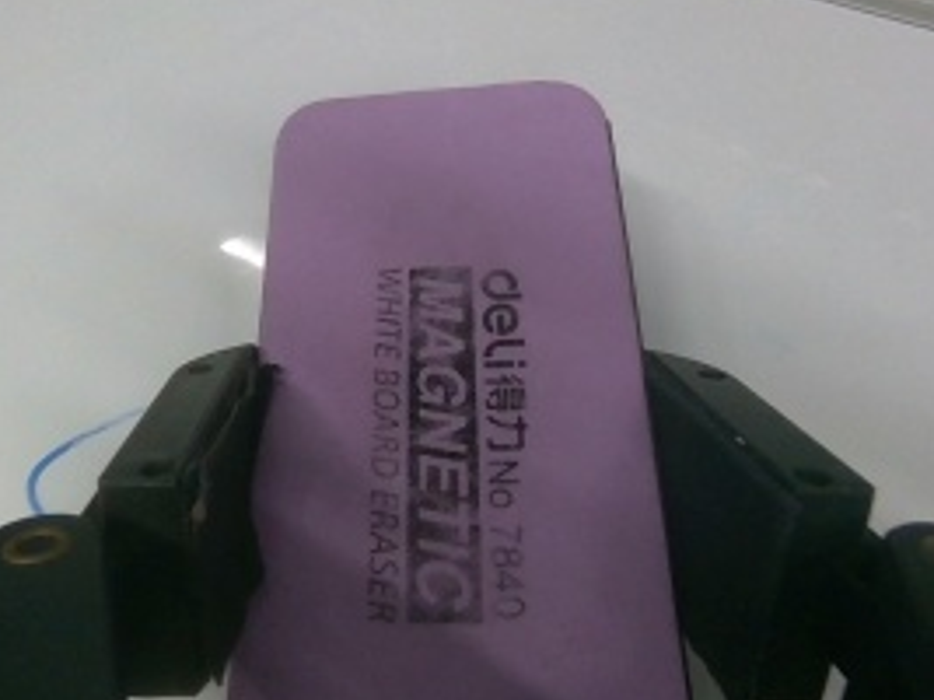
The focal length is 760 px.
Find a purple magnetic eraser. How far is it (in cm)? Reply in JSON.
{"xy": [456, 663], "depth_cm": 7.4}
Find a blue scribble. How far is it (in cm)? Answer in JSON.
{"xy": [33, 491], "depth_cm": 12.9}
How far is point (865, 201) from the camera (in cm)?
13.2
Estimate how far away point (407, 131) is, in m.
0.099
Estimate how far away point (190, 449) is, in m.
0.071
